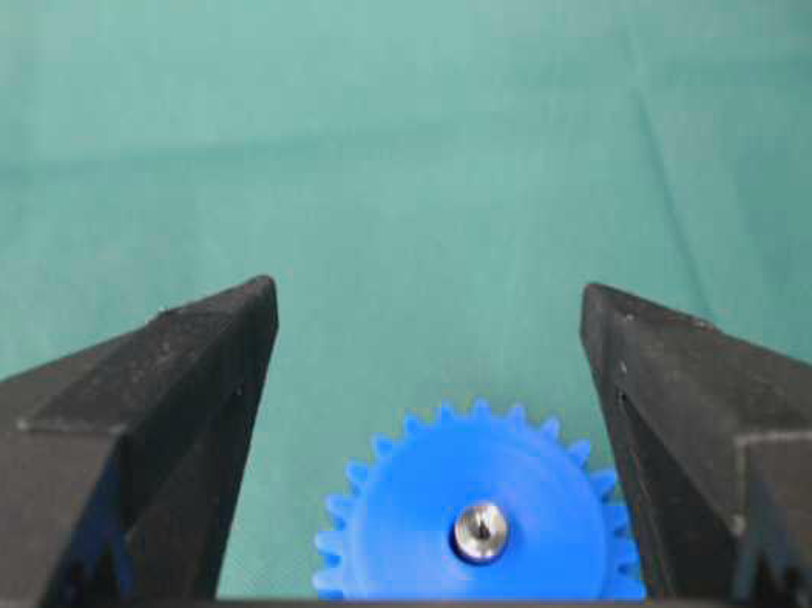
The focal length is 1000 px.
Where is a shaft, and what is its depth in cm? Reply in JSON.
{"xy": [483, 528], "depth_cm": 22.6}
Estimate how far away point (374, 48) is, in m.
0.365
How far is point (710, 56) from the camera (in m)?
0.356
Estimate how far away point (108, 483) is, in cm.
8.9
